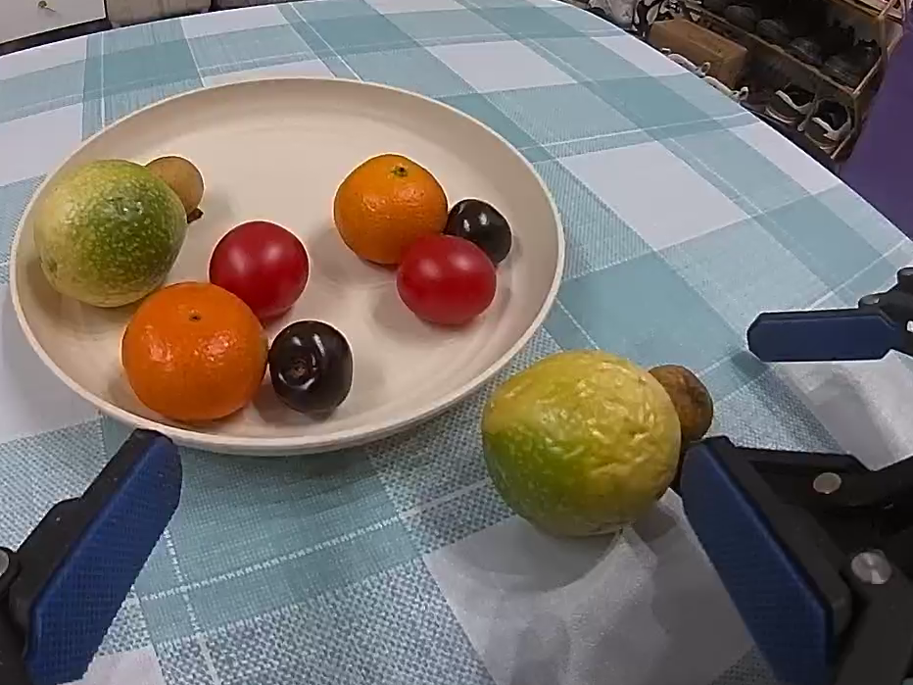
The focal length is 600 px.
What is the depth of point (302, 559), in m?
0.16
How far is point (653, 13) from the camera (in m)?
2.10
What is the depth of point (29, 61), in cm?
40.2
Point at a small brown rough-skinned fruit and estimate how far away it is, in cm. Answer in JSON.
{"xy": [694, 406], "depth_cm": 18.5}
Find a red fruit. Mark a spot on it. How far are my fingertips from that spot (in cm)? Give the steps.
Where the fingertips would meet: at (429, 417), depth ≈ 13.1 cm
Red fruit: at (259, 260), depth ≈ 20.9 cm
Forward = object depth - fingertip depth = 20.9 - 13.1 = 7.8 cm
Right of the fingertips ≈ -6.1 cm
Down from the fingertips ≈ -3.5 cm
Straight-line distance = √(forward² + right² + down²) = √(7.8² + (-6.1)² + (-3.5)²) = 10.5 cm
